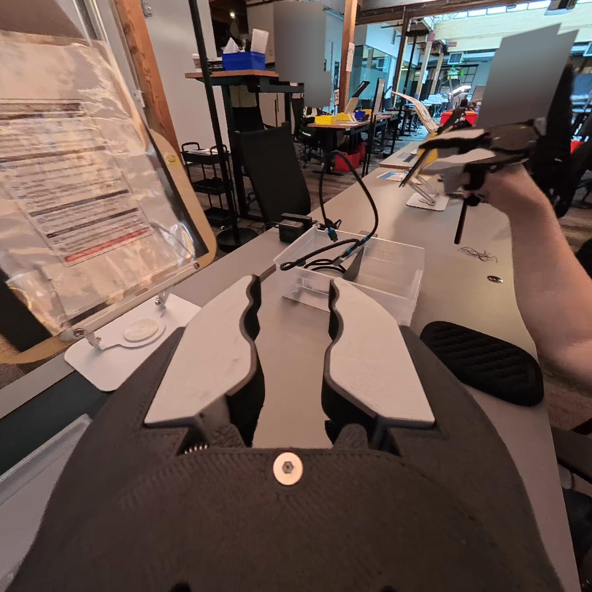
Which one is closer up, the dark HDMI switch near (355, 267) or the black adapter near (293, 225)?
Options: the black adapter | the dark HDMI switch
=> the dark HDMI switch
From where the camera sits, does the surface at (416, 359) lie nearer than the white stand near (84, 365)?
Options: Yes | No
=> Yes
Find the depth of the surface at (84, 416).
Options: 0.268 metres | 0.138 metres
=> 0.268 metres
From the camera, how far is the surface at (298, 442)?
Options: 1.895 metres | 1.071 metres | 0.605 metres | 0.342 metres
=> 0.342 metres
Which of the two, the surface at (400, 397) or the surface at (483, 0), is further from the camera?
Options: the surface at (483, 0) | the surface at (400, 397)
=> the surface at (483, 0)
